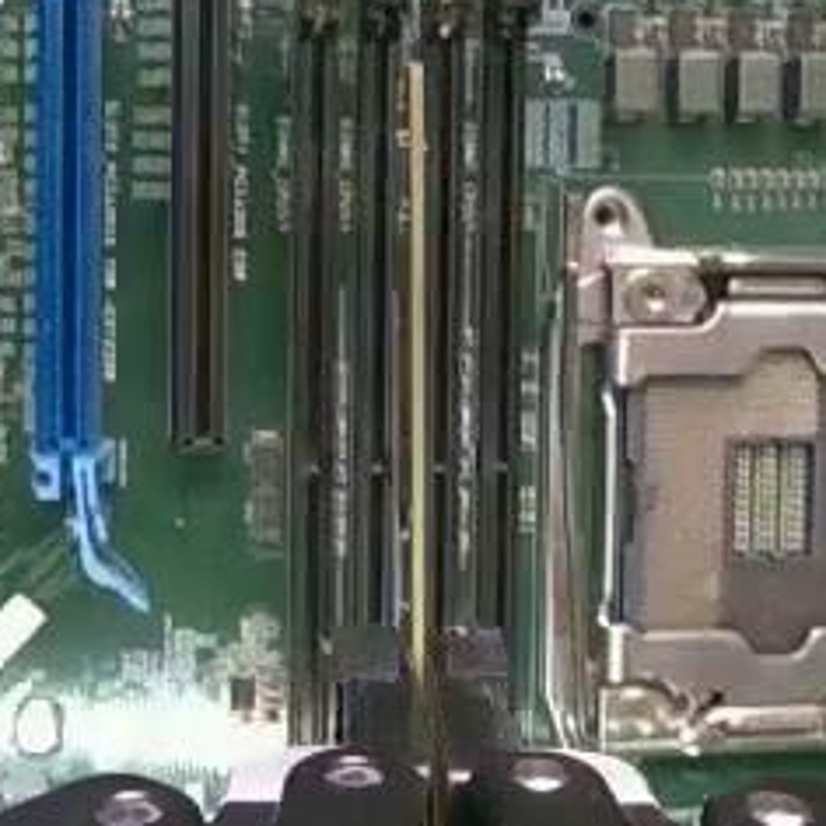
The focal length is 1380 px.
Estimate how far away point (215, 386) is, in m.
0.215
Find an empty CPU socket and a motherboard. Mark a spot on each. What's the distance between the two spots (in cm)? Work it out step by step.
Empty CPU socket: at (771, 484), depth ≈ 23.2 cm
Motherboard: at (271, 96), depth ≈ 22.3 cm
Gap in the image plane ≈ 10.6 cm
Depth gap = 23.2 - 22.3 = 0.9 cm
Distance = sqrt(gap in the image plane^2 + depth gap^2) = sqrt(10.6^2 + 0.9^2) = 10.6 cm
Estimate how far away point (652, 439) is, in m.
0.228
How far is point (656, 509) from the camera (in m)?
0.229
